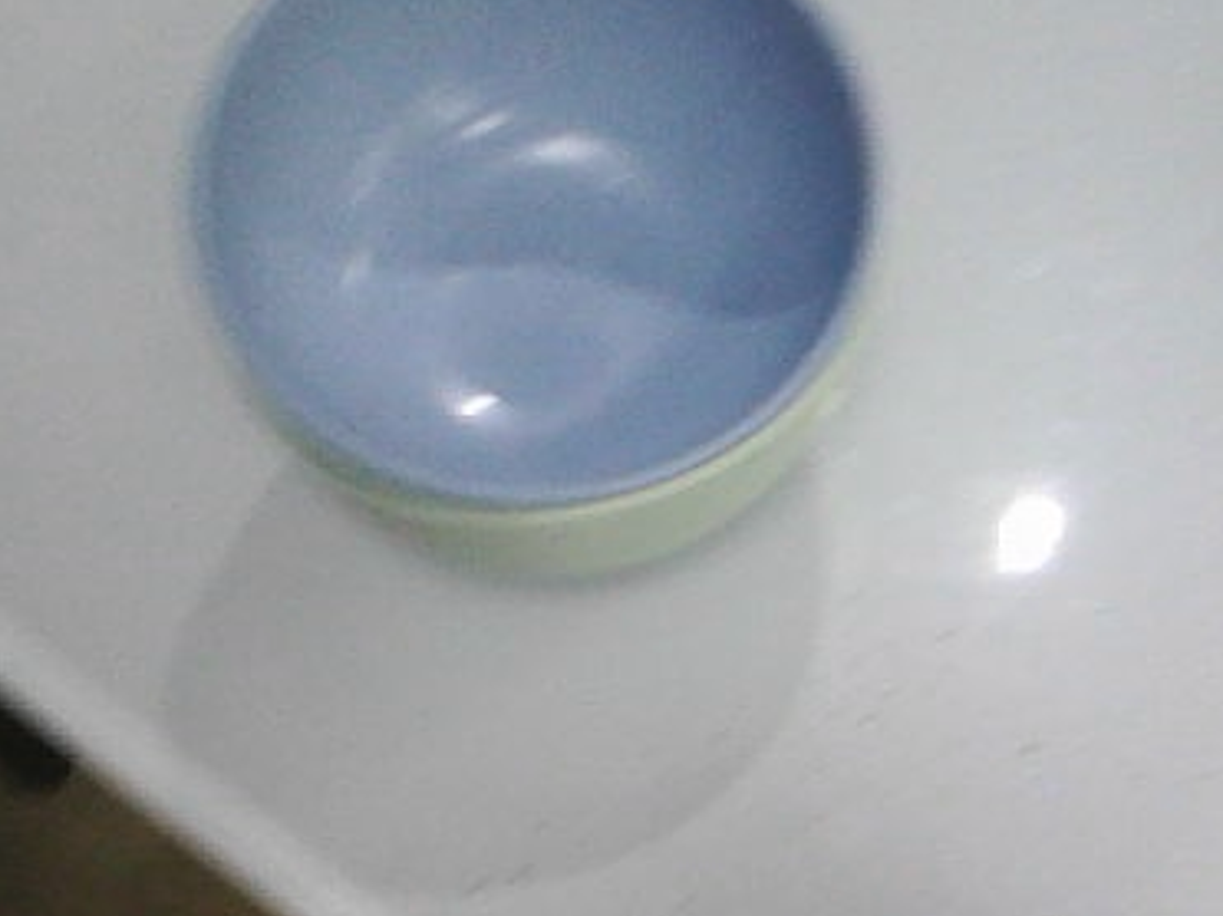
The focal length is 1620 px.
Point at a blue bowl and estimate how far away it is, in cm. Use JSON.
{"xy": [535, 166], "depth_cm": 37.5}
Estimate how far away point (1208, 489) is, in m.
0.374
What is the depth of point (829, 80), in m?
0.340
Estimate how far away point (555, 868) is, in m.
0.331
